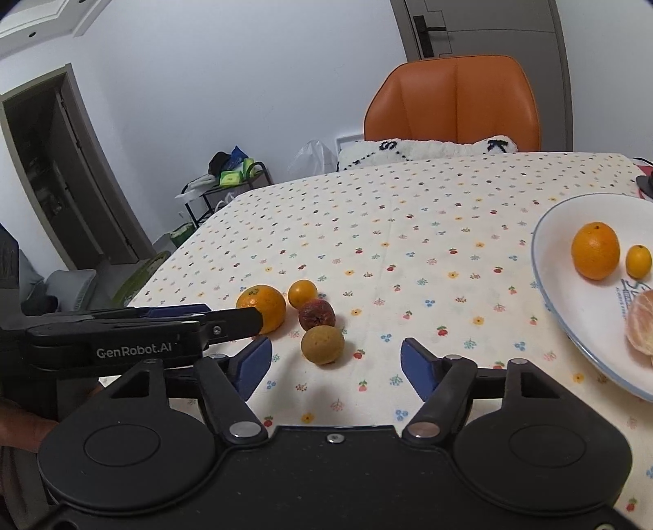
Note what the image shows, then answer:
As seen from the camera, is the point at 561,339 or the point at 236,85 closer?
the point at 561,339

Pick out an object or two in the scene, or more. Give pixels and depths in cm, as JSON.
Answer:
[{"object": "brown fruit", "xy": [322, 345], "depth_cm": 18.3}]

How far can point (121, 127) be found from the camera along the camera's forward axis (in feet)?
6.114

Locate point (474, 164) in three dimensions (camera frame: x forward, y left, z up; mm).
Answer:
(381, -196, 148)

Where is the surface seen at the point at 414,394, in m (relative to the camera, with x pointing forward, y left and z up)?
(0.158, -0.044, -0.070)

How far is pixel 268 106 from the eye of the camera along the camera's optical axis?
1589 millimetres

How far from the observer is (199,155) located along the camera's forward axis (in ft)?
6.260

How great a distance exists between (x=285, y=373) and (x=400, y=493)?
16.4 cm

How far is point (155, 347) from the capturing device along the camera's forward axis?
112 millimetres

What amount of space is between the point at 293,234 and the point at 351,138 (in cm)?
143.2

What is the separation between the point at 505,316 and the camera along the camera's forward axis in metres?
0.177

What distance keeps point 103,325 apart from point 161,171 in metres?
2.493

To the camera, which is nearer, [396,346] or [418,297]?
[396,346]

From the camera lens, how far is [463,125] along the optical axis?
2.130 ft

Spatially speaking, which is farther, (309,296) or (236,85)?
(236,85)

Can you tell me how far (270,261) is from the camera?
1.041 ft

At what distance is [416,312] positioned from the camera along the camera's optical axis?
0.677 feet

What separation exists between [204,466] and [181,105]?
225.1 centimetres
